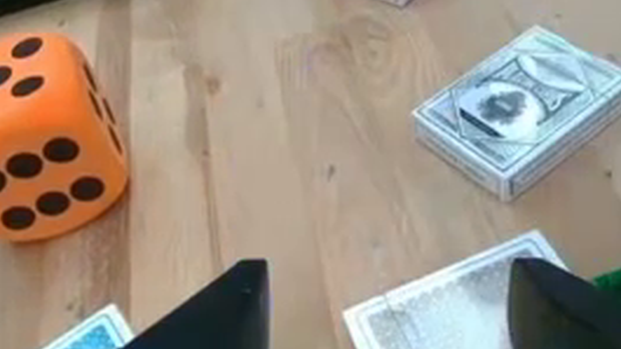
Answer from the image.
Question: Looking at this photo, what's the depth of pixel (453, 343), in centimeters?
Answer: Measured from the camera, pixel (453, 343) is 29.4 centimeters away.

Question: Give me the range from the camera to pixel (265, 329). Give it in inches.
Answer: The range from the camera to pixel (265, 329) is 3.8 inches.

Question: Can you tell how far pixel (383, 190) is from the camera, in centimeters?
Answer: Along the camera's viewing axis, pixel (383, 190) is 37.8 centimeters out.

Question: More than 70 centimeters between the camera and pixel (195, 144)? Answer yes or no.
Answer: No.

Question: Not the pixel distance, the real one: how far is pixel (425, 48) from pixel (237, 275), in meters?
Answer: Taking depth into account, pixel (425, 48) and pixel (237, 275) are 0.364 meters apart.

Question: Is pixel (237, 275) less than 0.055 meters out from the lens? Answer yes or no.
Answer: No.

